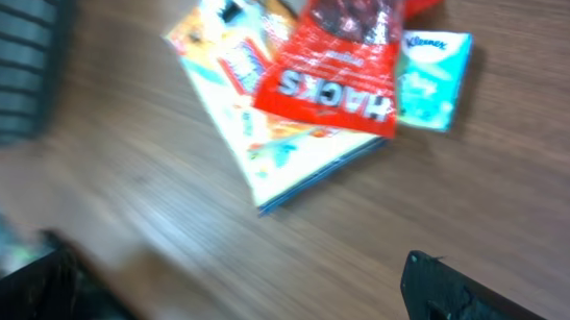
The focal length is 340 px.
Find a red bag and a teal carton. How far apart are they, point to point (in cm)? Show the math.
Red bag: at (327, 84), depth ≈ 27.3 cm
Teal carton: at (434, 50), depth ≈ 25.7 cm
Difference in the image plane ≈ 8.1 cm
Depth difference = 27.3 − 25.7 = 1.6 cm
Total distance = √(difference in the image plane² + depth difference²) = √(8.1² + 1.6²) = 8.3 cm
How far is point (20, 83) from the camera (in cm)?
50.4
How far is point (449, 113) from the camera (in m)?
0.253
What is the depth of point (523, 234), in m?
0.247
